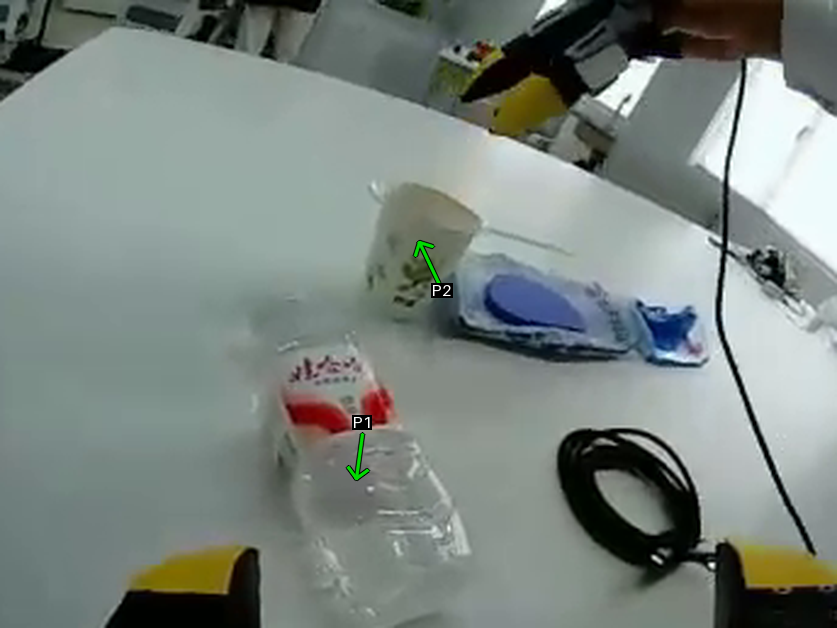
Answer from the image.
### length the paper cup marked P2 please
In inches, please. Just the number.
3.7

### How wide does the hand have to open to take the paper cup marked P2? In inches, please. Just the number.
2.3

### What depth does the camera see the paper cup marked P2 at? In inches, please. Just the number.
12.7

